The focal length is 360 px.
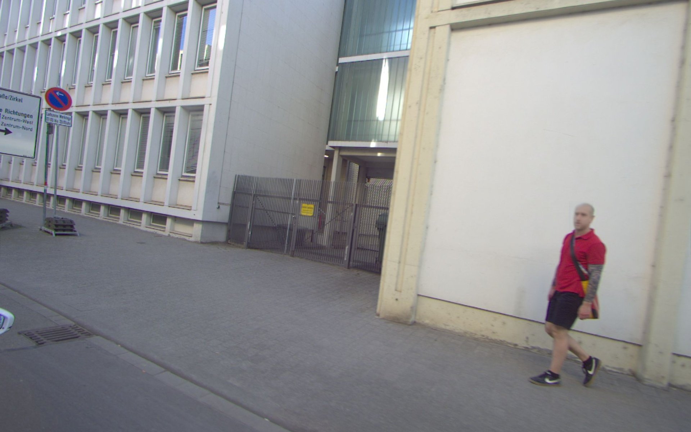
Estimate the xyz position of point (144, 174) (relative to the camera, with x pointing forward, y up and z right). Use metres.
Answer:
(11.61, 1.62, -6.62)

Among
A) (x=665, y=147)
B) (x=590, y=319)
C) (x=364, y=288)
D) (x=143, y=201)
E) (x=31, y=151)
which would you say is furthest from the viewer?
(x=143, y=201)

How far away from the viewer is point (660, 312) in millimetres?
3785

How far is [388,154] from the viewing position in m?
13.6

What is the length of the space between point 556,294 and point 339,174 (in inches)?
458

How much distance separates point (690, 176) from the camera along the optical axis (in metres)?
3.72

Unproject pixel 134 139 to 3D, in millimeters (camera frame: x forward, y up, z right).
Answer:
(12350, 2876, -7398)

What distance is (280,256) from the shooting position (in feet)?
32.0

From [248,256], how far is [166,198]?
3.77 metres

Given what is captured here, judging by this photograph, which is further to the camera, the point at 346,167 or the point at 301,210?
the point at 346,167

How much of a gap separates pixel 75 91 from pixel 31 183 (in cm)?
514

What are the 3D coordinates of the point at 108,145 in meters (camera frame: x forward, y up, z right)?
(12.89, 2.78, -8.64)

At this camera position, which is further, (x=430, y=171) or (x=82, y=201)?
(x=82, y=201)

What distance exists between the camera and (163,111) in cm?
1163

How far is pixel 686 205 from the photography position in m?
3.73

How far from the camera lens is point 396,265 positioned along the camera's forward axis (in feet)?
17.0

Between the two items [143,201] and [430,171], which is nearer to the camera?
[430,171]

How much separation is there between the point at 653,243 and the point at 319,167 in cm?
1227

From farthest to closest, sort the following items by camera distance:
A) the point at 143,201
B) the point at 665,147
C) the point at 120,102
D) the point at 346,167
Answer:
1. the point at 346,167
2. the point at 120,102
3. the point at 143,201
4. the point at 665,147

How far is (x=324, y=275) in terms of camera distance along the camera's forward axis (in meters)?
7.91

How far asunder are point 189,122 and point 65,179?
706 cm

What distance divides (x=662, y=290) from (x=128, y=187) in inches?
553

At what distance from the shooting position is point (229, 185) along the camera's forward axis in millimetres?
10986
